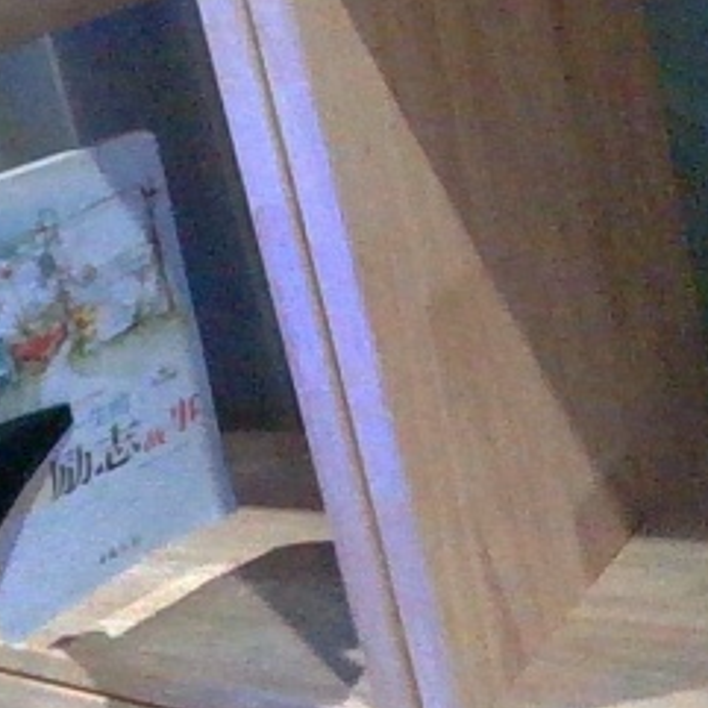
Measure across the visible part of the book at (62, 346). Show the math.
True size ≈ 18.1 cm
Opposite edges: (0, 175), (139, 556)
Size in pixels = √((139 - 0)² + (556 - 175)²) = 406 px
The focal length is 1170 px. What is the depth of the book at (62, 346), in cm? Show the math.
Distance from the camera = focal length × true size / size in pixels = 1170 × 18.1 / 406 = 52.2 cm
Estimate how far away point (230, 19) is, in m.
0.39
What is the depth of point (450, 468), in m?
0.42
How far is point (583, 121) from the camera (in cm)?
52.5
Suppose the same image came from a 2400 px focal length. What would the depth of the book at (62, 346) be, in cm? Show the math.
Distance from the camera = focal length × true size / size in pixels = 2400 × 18.1 / 406 = 107.0 cm
